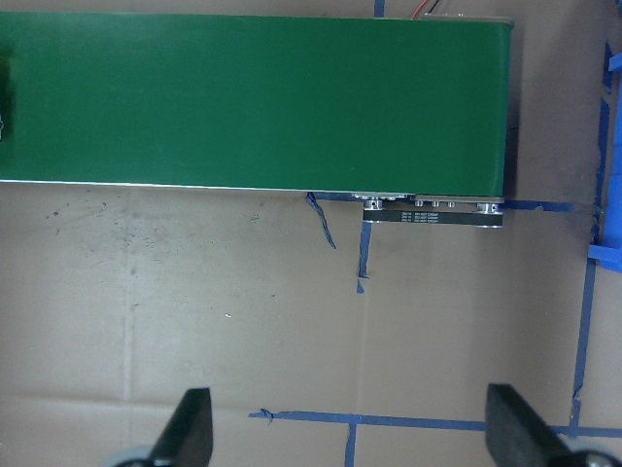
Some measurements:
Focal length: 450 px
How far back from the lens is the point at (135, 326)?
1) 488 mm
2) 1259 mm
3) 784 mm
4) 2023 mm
1) 488 mm
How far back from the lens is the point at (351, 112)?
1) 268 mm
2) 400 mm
2) 400 mm
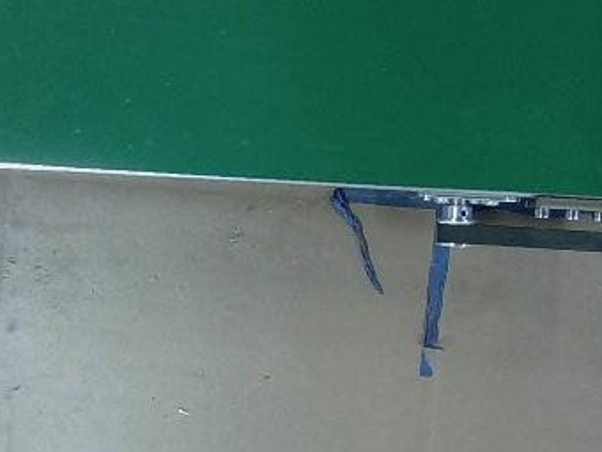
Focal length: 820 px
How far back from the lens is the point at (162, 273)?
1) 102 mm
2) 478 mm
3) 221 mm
2) 478 mm
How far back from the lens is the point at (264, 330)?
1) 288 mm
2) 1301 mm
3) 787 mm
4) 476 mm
4) 476 mm
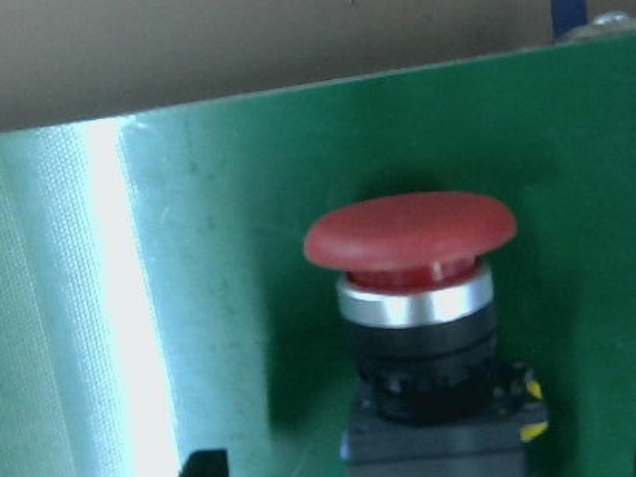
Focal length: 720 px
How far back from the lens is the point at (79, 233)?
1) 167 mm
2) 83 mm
1) 167 mm
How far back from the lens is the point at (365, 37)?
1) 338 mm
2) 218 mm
2) 218 mm
